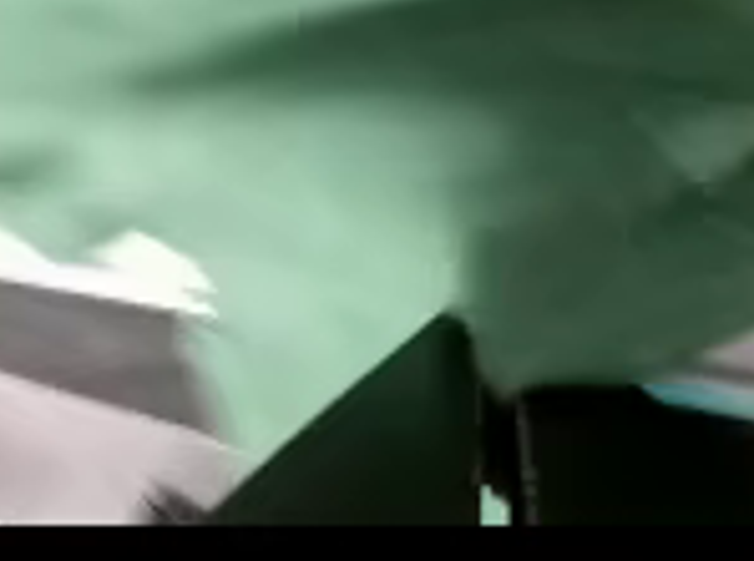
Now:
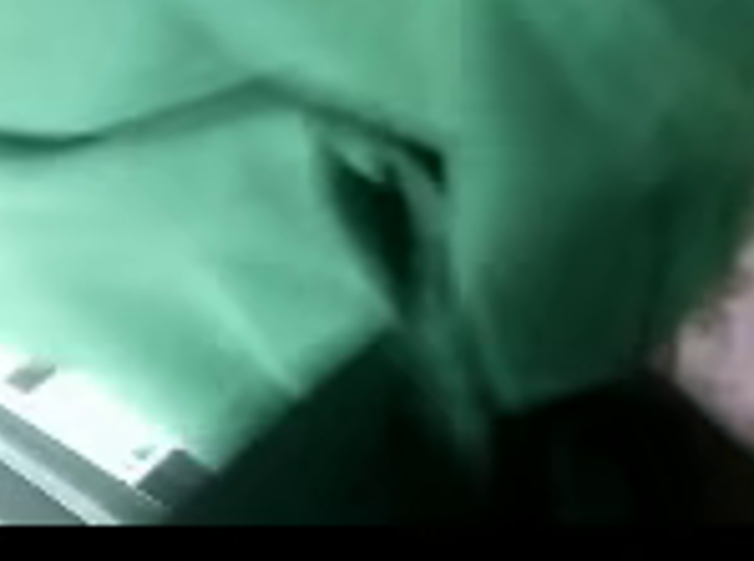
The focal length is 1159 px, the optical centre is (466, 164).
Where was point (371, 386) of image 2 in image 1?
on the gripper
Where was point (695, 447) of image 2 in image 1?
on the gripper
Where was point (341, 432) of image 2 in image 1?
on the gripper
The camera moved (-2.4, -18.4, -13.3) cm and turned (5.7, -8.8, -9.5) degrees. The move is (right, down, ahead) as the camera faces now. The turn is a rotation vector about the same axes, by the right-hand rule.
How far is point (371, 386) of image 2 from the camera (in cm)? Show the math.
In image 1: it moves with the camera, so can't triangulate
Estimated depth ≈ 12.6 cm
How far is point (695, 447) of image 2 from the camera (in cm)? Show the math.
In image 1: it moves with the camera, so can't triangulate
Estimated depth ≈ 11.3 cm
